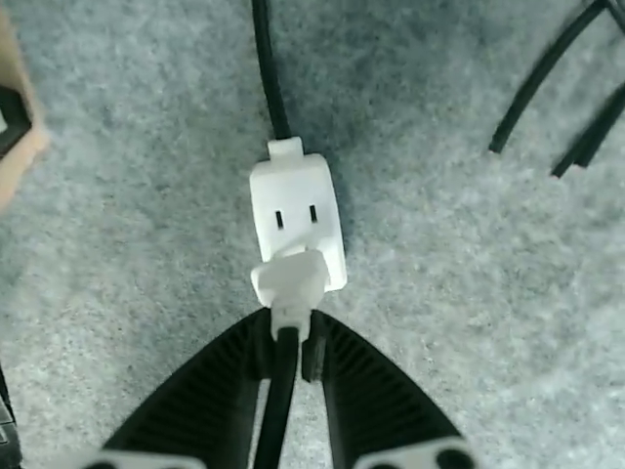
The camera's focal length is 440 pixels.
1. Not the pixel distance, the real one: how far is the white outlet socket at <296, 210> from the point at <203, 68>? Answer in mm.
57 mm.
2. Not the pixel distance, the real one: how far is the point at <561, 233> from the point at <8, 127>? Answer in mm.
206 mm.
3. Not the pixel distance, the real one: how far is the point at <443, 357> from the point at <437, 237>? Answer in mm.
56 mm.
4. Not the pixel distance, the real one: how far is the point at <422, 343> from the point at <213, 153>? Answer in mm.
116 mm.
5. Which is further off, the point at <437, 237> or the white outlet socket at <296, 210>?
The point at <437, 237>.
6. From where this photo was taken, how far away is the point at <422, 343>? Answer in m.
0.190 m.
